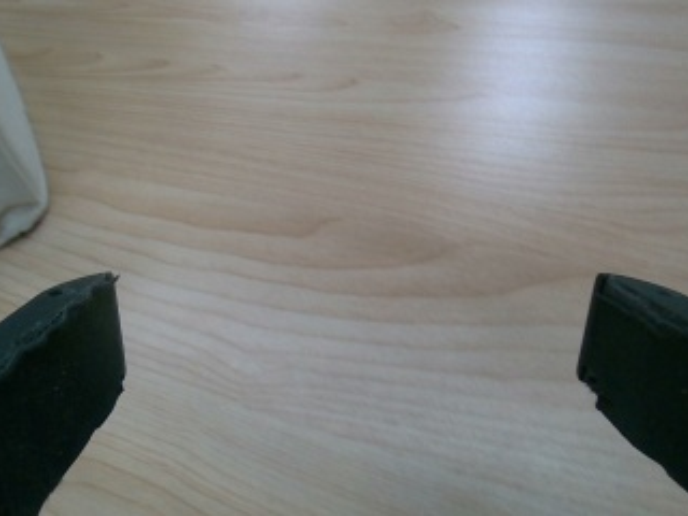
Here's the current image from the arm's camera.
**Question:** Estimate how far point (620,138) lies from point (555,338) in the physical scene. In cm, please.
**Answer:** 11.1 cm

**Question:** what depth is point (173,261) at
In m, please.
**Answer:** 0.191 m

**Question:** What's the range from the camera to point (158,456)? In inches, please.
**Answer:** 5.8 in

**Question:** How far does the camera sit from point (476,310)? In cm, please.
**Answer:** 17.3 cm

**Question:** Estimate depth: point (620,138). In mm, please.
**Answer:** 219 mm

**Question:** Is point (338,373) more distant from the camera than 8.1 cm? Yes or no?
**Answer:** Yes

